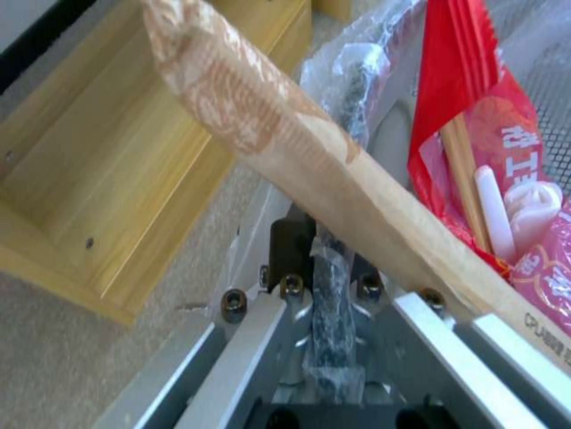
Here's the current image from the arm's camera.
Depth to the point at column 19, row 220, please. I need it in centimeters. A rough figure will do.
41 cm
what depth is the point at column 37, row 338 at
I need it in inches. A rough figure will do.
20 in
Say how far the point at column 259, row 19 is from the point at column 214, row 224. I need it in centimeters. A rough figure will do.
33 cm
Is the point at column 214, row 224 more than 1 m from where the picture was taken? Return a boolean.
false
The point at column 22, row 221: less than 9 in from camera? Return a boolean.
false
